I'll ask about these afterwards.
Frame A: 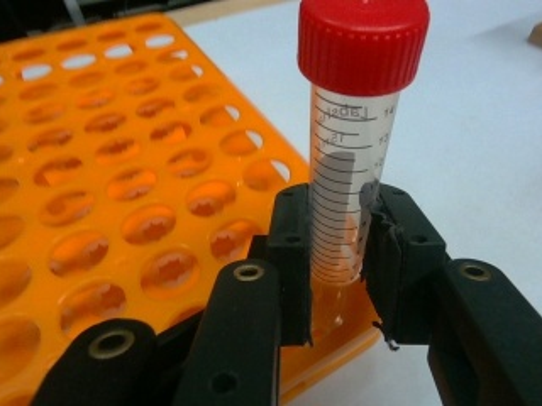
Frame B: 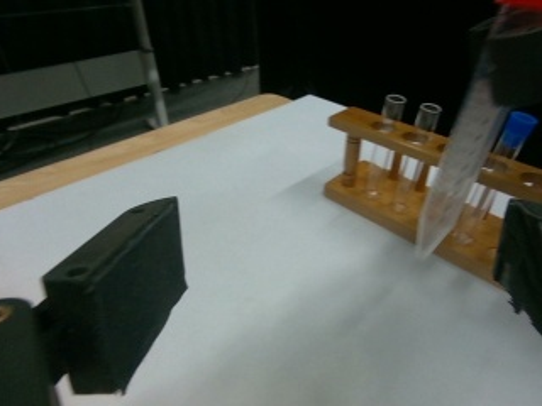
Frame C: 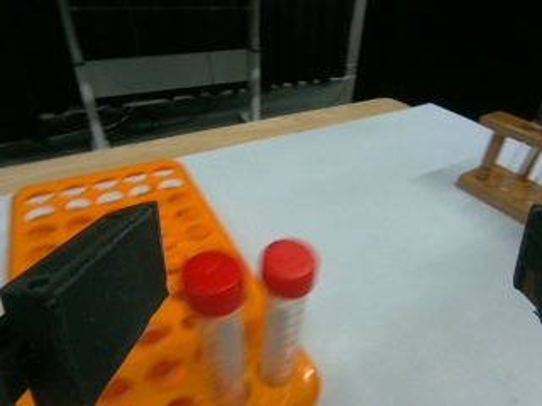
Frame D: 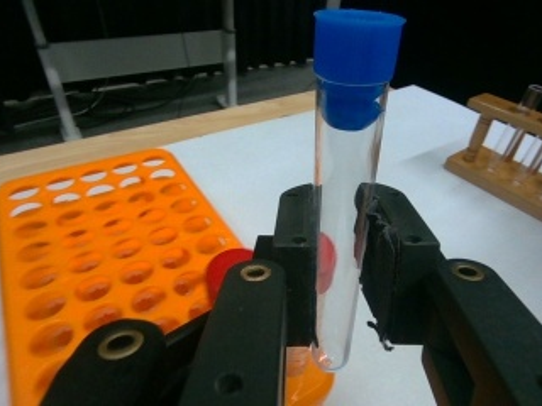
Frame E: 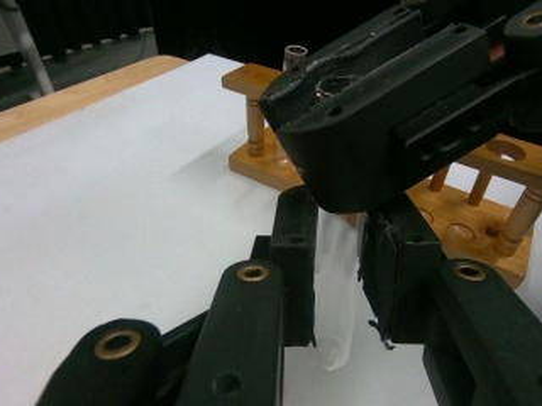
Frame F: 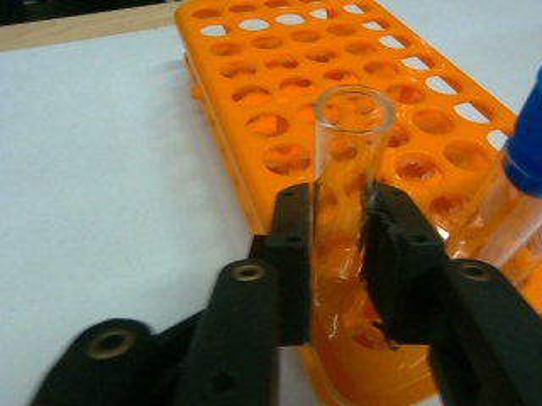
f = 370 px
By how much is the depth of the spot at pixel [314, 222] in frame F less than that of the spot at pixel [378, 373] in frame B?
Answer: 133mm
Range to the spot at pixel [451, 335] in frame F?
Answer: 65mm
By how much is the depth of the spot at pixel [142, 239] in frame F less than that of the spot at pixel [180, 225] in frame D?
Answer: 69mm
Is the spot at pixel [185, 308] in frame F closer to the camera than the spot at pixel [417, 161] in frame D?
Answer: yes
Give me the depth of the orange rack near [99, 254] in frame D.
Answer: 230mm
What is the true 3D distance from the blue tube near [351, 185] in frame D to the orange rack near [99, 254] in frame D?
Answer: 202mm
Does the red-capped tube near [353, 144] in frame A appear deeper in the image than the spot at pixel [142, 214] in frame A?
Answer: no
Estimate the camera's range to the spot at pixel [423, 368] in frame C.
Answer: 225mm
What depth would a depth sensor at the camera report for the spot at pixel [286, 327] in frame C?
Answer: 143mm
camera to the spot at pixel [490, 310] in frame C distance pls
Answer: 261mm
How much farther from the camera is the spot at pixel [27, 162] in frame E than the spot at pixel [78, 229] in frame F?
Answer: 151mm
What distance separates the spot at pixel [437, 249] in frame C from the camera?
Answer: 316mm
